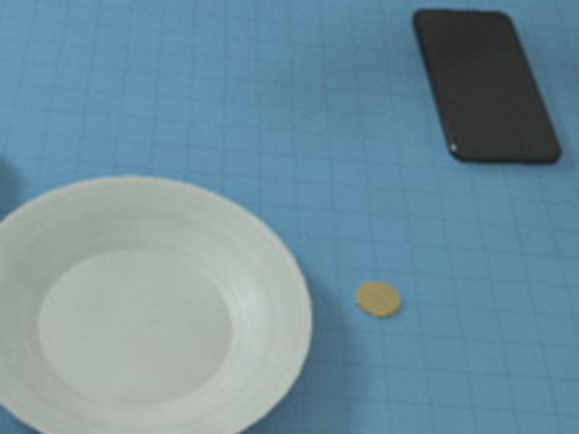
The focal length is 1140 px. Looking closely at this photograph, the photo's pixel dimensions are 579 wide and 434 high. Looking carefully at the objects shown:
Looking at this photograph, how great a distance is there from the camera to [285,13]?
760mm

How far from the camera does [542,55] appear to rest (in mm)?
767

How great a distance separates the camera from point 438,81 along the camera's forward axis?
2.366 feet

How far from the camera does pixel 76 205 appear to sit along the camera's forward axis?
1.950ft

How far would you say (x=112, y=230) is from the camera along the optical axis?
23.51 inches

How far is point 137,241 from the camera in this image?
598 mm

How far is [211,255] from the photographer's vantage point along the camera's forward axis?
1.956ft

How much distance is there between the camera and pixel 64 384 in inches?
20.97

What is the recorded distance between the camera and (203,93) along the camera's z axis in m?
0.694
